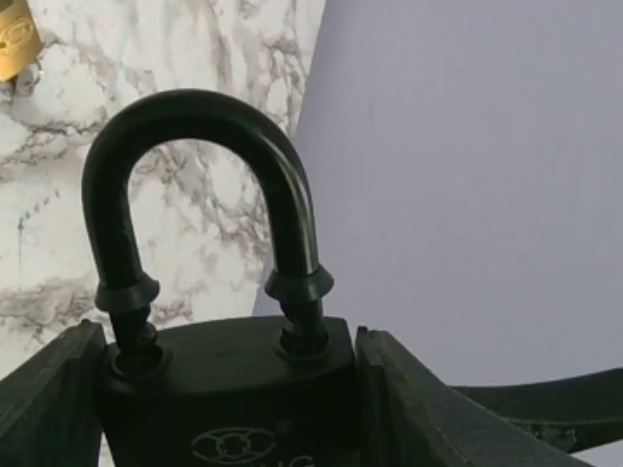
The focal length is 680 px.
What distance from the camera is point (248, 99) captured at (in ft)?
2.077

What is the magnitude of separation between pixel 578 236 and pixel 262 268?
32.9cm

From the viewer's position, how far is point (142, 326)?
0.441 feet

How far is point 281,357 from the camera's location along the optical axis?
135 millimetres

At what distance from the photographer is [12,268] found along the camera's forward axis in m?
0.373

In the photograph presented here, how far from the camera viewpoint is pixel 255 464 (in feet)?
0.439

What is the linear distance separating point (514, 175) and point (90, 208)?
0.656 m

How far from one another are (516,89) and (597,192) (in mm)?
137

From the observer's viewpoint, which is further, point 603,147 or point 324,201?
point 324,201

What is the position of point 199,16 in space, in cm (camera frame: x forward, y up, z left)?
(52.1, 16.6, 8.6)

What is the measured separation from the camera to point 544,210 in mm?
711

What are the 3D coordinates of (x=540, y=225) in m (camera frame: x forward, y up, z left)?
(0.710, 0.007, -0.233)

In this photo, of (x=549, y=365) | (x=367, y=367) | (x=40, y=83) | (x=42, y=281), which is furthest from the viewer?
(x=549, y=365)

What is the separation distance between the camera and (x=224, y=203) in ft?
2.053

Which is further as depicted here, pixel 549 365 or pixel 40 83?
pixel 549 365

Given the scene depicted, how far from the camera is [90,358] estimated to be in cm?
12.6

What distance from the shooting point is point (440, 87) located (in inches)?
29.93

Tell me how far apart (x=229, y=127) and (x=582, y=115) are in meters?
0.676

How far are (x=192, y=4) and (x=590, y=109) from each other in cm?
42.9

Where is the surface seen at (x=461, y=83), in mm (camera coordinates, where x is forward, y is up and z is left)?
(754, 162, -161)

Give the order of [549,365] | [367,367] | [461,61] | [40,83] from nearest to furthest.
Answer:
[367,367] < [40,83] < [549,365] < [461,61]

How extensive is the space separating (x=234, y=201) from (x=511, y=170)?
0.295m

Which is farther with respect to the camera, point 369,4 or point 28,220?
point 369,4
